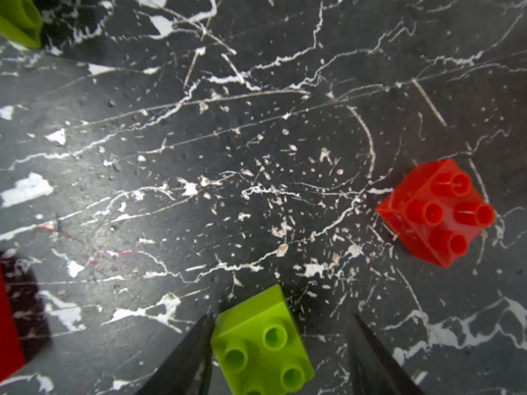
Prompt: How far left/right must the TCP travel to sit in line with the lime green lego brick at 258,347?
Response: 9 mm to the left

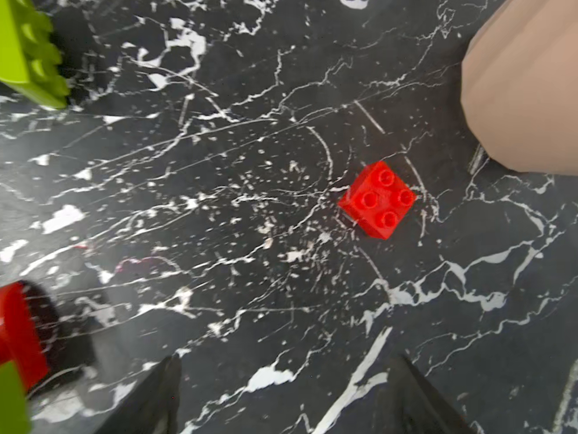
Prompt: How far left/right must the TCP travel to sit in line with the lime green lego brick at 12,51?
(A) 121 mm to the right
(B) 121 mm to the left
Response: B

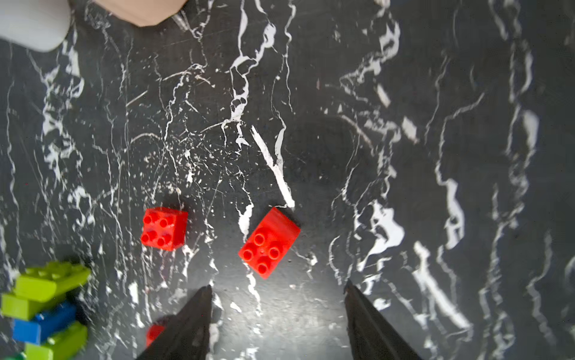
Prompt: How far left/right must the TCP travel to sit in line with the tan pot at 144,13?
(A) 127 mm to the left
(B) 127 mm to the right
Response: A

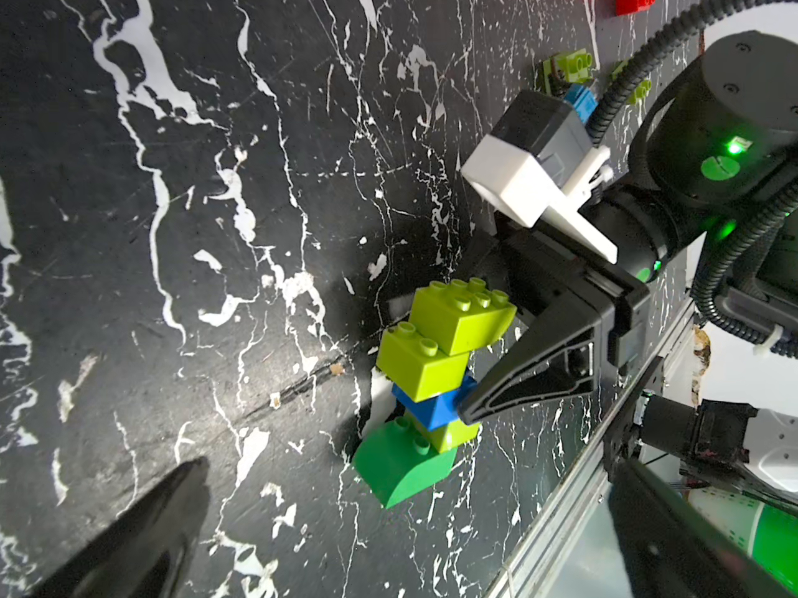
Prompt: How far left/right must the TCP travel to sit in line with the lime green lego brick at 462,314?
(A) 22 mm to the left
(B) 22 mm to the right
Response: B

